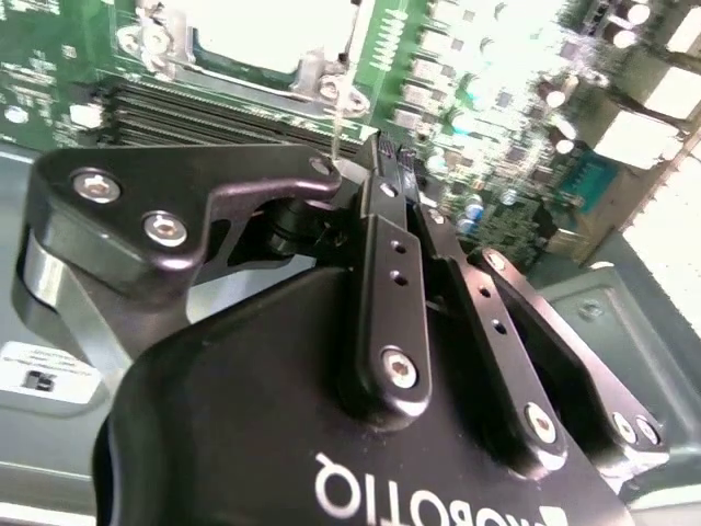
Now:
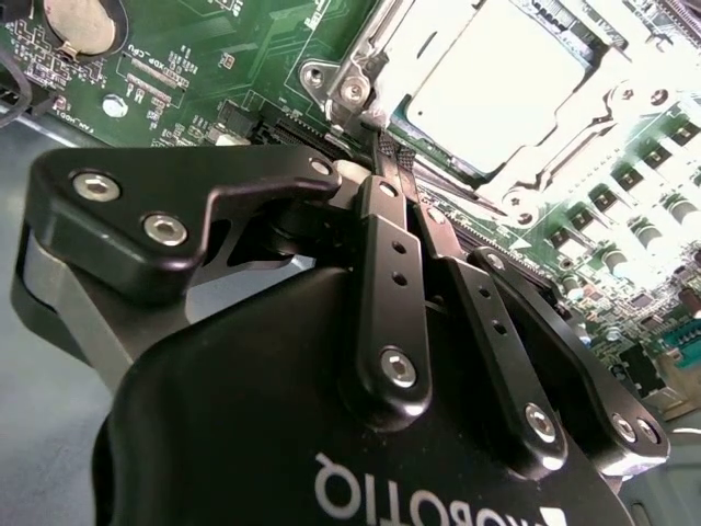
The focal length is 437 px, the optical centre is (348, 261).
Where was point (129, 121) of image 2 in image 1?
[31, 122]
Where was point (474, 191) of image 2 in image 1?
[294, 94]
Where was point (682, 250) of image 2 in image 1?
[524, 90]
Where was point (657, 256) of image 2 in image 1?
[502, 104]
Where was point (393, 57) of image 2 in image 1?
[168, 2]
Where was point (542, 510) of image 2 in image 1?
on the gripper
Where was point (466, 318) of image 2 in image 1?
on the gripper
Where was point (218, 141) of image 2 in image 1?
[73, 112]
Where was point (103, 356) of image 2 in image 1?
on the gripper
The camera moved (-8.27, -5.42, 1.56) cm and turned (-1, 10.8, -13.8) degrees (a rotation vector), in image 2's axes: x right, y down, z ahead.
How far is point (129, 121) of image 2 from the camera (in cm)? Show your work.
Same point in image 1: (31, 122)
Lens distortion: small
Without the rotation = (31, 122) rotated by (1, -10.8, 13.8) degrees = (-64, -7)
Parallax in x = -64 − 129 = -193 px
Pixels from centre = -64 − 348 = -412 px
Depth = (focal length × move right − pixels from centre × move ahead) / parallax = (437 × (-8.27) − (-412) × 1.56) / (-193) = (-3613.99 − (-642.72)) / (-193) = -2971.27 / (-193) = 15.4 cm
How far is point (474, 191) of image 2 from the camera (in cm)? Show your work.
Same point in image 1: (294, 94)
Lens distortion: small
Without the rotation = (294, 94) rotated by (1, -10.8, 13.8) degrees = (252, 61)
Parallax in x = 252 − 474 = -222 px
Pixels from centre = 252 − 348 = -96 px
Depth = (focal length × move right − pixels from centre × move ahead) / parallax = (437 × (-8.27) − (-96) × 1.56) / (-222) = (-3613.99 − (-149.76)) / (-222) = -3464.23 / (-222) = 15.6 cm
